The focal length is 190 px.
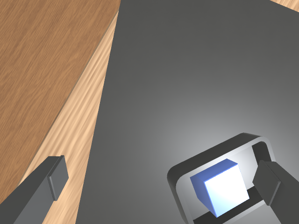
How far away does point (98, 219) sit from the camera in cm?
23.9

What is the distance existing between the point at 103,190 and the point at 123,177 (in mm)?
28

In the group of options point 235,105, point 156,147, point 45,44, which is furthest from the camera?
point 45,44

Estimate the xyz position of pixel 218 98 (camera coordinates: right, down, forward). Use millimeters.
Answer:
(99, -19, 270)

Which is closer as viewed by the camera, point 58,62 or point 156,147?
point 156,147

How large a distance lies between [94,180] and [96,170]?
0.043 feet

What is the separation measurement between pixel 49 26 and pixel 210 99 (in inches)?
31.06

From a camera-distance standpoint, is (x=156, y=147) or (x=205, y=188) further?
(x=156, y=147)

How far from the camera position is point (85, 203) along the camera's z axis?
0.768ft

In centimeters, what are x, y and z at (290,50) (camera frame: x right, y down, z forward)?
(21.9, -9.6, 29.5)

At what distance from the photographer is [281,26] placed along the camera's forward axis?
28.8 cm

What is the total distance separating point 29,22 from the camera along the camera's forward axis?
763 millimetres

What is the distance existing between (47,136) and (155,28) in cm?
18.8

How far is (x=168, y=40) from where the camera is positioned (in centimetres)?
24.9

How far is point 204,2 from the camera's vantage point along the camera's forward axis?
25.7cm

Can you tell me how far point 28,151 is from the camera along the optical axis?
784 millimetres

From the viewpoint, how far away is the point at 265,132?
0.955 feet
